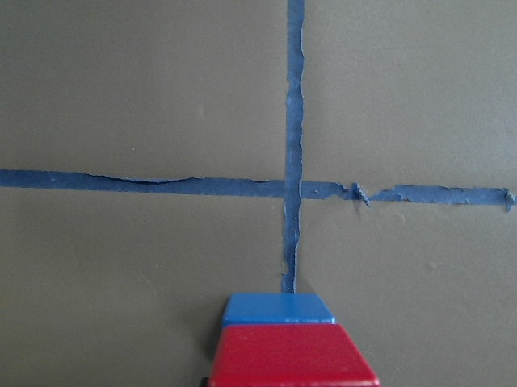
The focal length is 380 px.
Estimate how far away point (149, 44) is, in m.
0.214
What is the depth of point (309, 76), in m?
0.216
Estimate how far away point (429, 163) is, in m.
0.215
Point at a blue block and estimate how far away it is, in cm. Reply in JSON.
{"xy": [246, 308], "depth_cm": 17.9}
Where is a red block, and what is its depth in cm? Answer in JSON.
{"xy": [286, 355], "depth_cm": 12.7}
